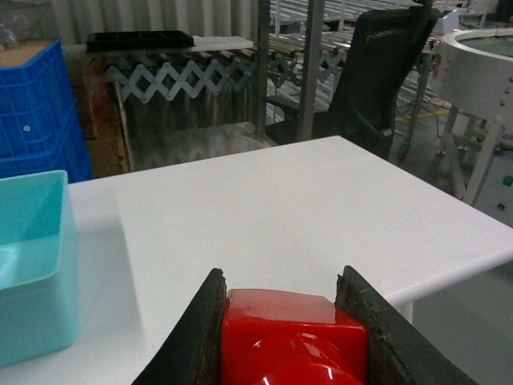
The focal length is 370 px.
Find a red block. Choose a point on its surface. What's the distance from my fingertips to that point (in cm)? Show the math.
Where the fingertips would meet: pixel (279, 288), depth ≈ 10.1 cm
Red block: pixel (291, 351), depth ≈ 7.1 cm
Forward = object depth - fingertip depth = 7.1 - 10.1 = -3.0 cm
Right of the fingertips ≈ 0.0 cm
Down from the fingertips ≈ 0.6 cm
Distance = sqrt(forward^2 + right^2 + down^2) = sqrt((-3.0)^2 + 0.0^2 + 0.6^2) = 3.1 cm
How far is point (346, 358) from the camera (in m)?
0.078
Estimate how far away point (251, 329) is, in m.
0.076
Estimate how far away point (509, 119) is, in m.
1.388
